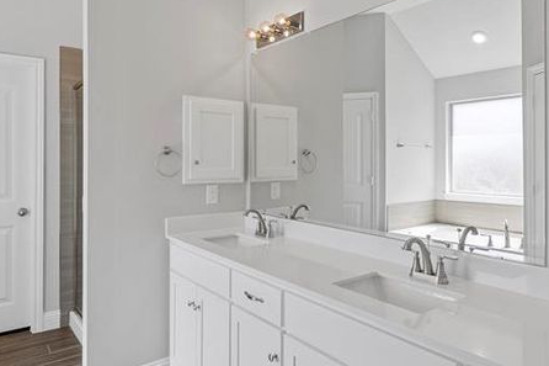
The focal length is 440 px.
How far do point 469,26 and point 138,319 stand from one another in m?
2.23

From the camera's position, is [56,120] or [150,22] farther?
[56,120]

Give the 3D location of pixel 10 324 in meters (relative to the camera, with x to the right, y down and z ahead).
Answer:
(-1.93, 1.03, 3.41)

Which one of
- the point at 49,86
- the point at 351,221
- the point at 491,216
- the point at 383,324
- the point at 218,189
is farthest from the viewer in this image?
the point at 49,86

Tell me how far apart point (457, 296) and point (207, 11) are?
2.16 meters

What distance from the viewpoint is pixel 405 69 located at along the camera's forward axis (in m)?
1.82

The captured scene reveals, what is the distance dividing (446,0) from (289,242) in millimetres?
1418

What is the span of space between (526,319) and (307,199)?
1311 millimetres

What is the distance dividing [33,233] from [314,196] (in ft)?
7.49

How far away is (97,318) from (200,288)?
0.63 metres

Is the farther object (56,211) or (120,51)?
(56,211)

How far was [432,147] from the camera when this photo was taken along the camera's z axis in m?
1.71

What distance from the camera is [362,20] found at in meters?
2.01

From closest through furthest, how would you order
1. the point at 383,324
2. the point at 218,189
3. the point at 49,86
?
the point at 383,324
the point at 218,189
the point at 49,86

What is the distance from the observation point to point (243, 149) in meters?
2.81

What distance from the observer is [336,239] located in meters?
2.20

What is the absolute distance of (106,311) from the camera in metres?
2.45

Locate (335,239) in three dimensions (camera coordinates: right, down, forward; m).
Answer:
(0.31, 0.28, 2.21)

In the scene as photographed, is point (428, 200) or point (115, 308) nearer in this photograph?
point (428, 200)

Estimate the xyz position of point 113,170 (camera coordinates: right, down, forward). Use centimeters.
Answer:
(-86, -8, 242)

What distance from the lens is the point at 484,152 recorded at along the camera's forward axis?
1551mm

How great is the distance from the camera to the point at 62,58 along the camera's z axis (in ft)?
11.3

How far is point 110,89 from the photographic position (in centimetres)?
238
